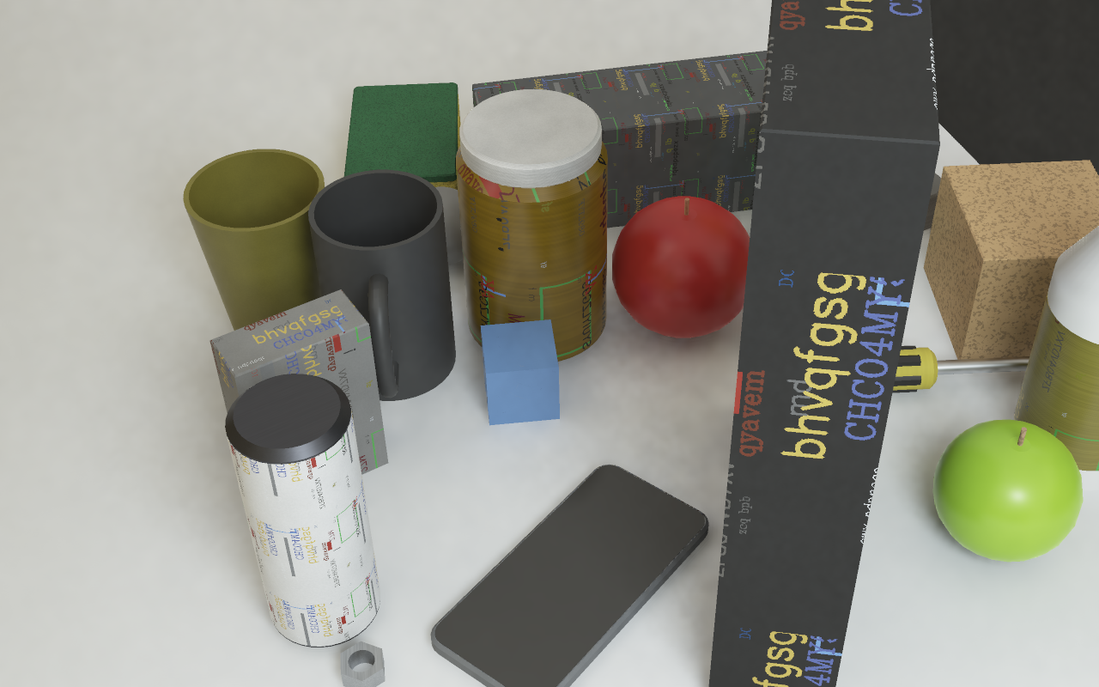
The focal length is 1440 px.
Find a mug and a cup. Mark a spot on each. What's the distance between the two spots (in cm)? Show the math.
Mug: pixel (390, 272), depth ≈ 74.2 cm
Cup: pixel (258, 255), depth ≈ 77.6 cm
Gap in the image plane ≈ 7.5 cm
Depth gap = 77.6 − 74.2 = 3.4 cm
Total distance = √(gap in the image plane² + depth gap²) = √(7.5² + 3.4²) = 8.2 cm
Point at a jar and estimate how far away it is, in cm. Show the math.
Pixel: (535, 215)
Edge pixels: (531, 89), (531, 320)
Apparent size = 320 − 89 = 231 px
Actual size ≈ 12.5 cm
Depth = focal length × actual size ÷ apparent size = 1440 × 12.5 ÷ 231 = 77.9 cm
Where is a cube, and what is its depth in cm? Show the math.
Pixel: (520, 372)
Edge pixels: (516, 322), (525, 421)
Apparent size = √((525 − 516)² + (421 − 322)²) = 99 px
Actual size ≈ 5.4 cm
Depth = focal length × actual size ÷ apparent size = 1440 × 5.4 ÷ 99 = 78.5 cm
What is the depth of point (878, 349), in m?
0.50
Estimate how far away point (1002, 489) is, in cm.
67.0
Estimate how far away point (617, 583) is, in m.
0.69
